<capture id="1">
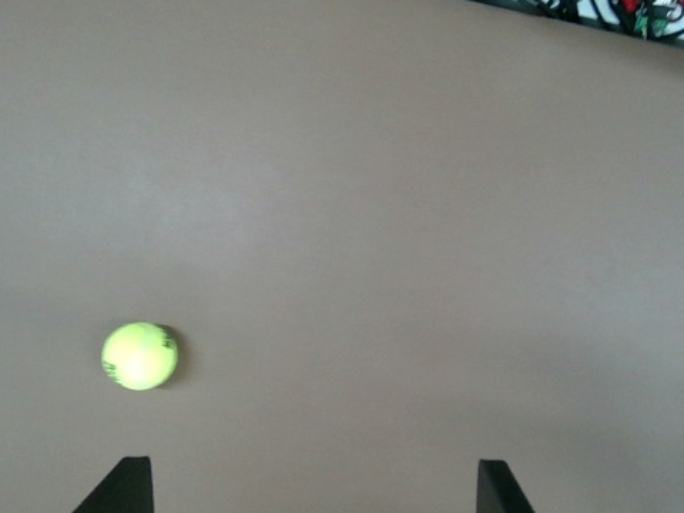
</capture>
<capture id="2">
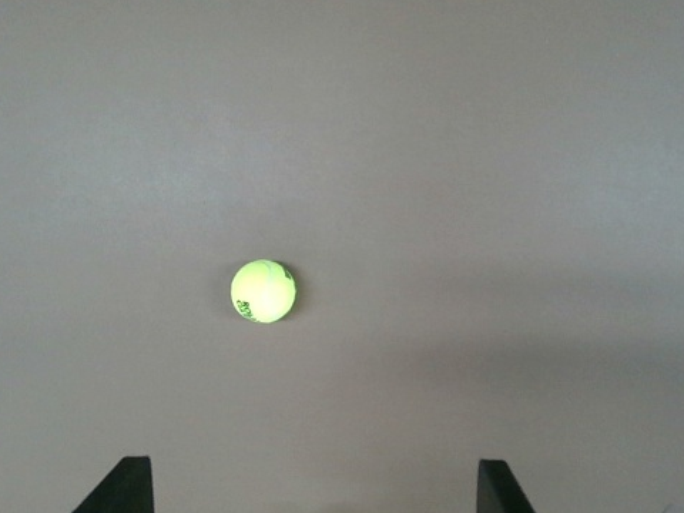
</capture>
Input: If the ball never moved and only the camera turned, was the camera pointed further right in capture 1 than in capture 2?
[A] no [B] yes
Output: [B]
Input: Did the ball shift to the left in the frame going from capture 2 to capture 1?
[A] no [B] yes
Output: [B]
